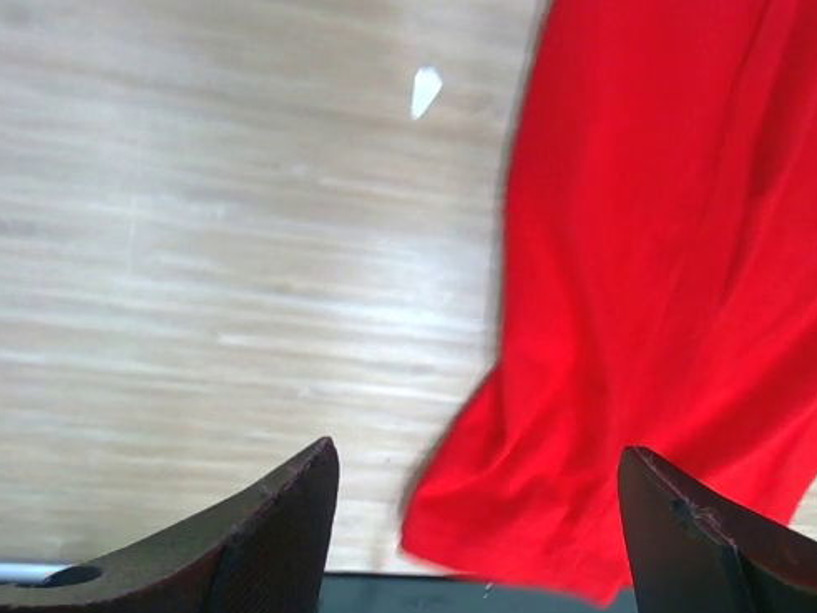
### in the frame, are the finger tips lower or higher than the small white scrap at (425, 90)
lower

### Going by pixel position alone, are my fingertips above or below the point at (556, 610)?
above

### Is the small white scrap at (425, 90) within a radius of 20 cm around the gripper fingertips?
yes

